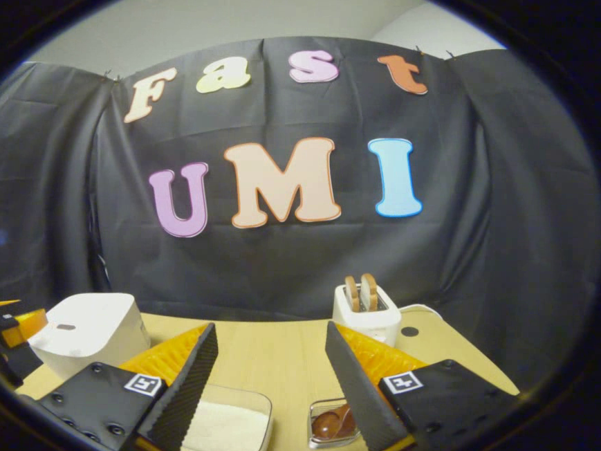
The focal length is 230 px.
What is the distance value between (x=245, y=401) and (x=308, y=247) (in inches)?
22.28

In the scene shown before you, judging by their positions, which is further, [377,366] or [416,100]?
[416,100]

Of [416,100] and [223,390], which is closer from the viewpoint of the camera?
[223,390]

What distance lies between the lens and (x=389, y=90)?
73.9 centimetres

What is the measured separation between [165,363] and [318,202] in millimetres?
708

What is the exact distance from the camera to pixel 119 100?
0.634m

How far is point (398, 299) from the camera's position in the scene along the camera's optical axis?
717mm

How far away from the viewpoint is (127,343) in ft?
0.944

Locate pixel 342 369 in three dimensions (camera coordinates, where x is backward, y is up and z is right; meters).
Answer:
(-0.097, -0.088, 0.026)

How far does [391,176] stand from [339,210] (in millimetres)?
235

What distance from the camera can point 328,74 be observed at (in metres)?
0.713

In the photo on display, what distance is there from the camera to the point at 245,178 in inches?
28.16

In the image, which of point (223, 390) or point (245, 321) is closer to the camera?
point (223, 390)

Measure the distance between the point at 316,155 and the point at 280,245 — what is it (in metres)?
0.375

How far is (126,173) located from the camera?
26.23 inches

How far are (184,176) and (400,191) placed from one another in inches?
29.76

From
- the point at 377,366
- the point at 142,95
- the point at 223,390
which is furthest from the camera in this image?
the point at 142,95

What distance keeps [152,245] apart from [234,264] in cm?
33.4

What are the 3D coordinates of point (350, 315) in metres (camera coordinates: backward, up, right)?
(-0.419, -0.209, 0.108)

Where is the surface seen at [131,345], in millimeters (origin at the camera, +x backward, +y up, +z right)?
(-298, -286, -350)

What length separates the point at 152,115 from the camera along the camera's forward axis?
651 mm

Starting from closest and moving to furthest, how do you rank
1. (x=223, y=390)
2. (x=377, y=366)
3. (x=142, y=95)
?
1. (x=377, y=366)
2. (x=223, y=390)
3. (x=142, y=95)

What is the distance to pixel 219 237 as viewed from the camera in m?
0.734
